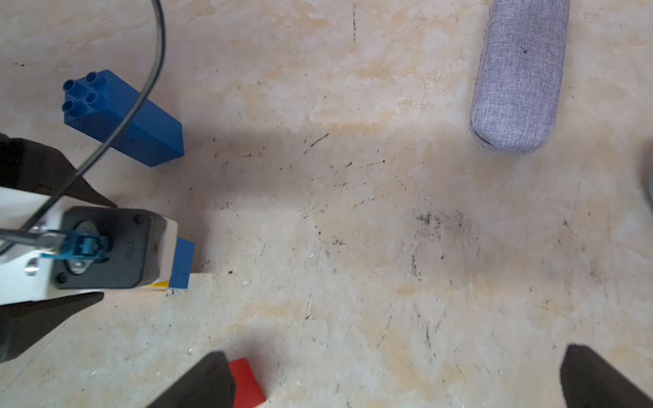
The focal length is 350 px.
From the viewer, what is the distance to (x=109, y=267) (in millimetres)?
170

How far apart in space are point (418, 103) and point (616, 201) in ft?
0.564

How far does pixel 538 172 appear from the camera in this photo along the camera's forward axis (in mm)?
245

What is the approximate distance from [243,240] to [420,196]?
14.6 centimetres

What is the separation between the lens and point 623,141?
231 mm

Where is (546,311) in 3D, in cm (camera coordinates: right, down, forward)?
(15.4, 7.1, 22.1)

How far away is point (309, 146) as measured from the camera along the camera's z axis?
30.6 centimetres

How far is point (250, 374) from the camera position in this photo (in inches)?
10.37

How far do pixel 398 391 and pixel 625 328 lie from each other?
159 millimetres

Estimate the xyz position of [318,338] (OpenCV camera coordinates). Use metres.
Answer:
(-0.003, 0.090, 0.261)

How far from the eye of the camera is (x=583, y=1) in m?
0.271

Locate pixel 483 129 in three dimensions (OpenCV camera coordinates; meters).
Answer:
(0.117, -0.052, 0.237)

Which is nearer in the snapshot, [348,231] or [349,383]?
[349,383]

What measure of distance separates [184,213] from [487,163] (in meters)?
0.256

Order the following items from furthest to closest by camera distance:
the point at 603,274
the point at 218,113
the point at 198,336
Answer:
the point at 218,113, the point at 198,336, the point at 603,274

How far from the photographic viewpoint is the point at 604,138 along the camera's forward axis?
9.30 inches

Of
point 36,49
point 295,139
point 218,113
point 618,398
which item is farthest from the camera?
point 36,49

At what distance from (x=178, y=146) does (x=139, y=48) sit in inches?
5.19

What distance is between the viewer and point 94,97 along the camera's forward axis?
10.88 inches

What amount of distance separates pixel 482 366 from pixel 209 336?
19.8cm

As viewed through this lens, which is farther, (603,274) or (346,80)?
(346,80)

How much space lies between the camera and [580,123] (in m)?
0.245

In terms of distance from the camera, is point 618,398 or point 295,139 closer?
point 618,398
